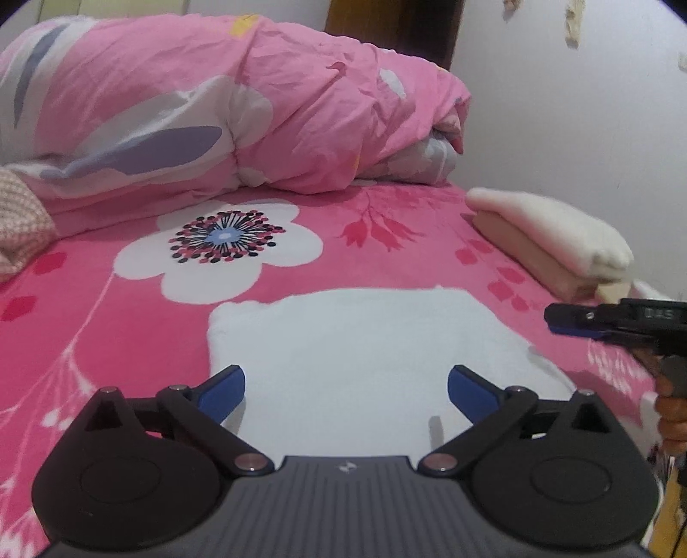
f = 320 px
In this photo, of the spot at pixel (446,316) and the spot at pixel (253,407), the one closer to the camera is the spot at pixel (253,407).
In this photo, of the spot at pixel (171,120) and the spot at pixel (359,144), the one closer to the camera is the spot at pixel (171,120).
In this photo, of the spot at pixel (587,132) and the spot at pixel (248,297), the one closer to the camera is the spot at pixel (248,297).
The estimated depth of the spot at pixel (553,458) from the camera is 5.3 cm.
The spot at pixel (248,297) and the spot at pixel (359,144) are 32.9 cm apart.
